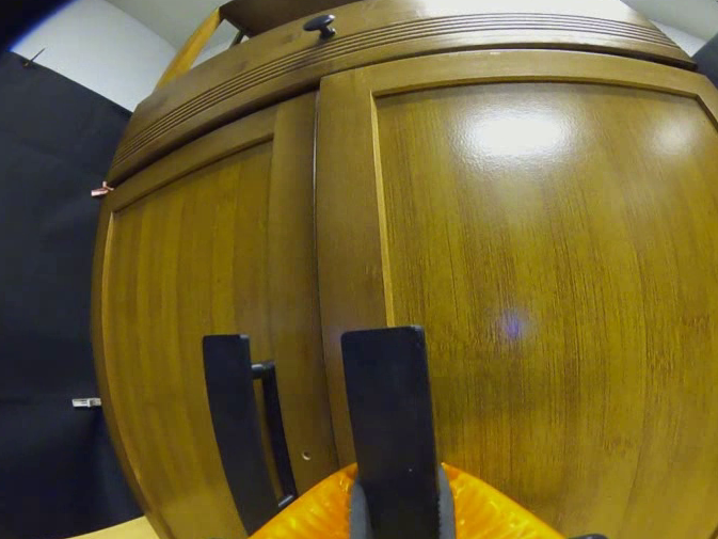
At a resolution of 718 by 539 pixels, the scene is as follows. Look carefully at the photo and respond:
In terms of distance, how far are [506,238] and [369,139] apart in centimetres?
9.2

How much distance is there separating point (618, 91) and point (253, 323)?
0.861 ft

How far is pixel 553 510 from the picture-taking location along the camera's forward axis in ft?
0.34

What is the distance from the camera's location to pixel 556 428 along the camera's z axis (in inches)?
4.43

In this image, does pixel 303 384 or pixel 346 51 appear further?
pixel 346 51

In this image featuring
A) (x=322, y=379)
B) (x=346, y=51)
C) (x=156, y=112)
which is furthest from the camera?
(x=156, y=112)

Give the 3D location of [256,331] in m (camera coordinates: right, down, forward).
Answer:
(-0.060, 0.039, 0.188)

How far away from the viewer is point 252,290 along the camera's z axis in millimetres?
194

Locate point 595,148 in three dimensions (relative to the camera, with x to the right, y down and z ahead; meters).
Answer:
(0.110, -0.071, 0.127)

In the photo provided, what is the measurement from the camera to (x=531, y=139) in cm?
14.0

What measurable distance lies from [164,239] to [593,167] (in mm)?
283

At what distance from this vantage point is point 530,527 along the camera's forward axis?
0.06 meters

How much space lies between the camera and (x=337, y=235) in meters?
0.17

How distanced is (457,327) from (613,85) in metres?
0.18

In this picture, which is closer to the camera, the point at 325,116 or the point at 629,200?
the point at 629,200

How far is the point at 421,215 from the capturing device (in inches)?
6.08

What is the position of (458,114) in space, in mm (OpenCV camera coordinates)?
(48, -93, 157)

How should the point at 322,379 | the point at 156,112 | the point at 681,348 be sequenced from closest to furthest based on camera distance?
1. the point at 681,348
2. the point at 322,379
3. the point at 156,112

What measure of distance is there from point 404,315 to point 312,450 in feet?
0.32

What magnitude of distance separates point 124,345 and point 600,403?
0.34 m

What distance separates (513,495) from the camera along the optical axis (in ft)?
0.37

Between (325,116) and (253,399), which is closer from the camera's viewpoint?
(253,399)

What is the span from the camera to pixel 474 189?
0.15m
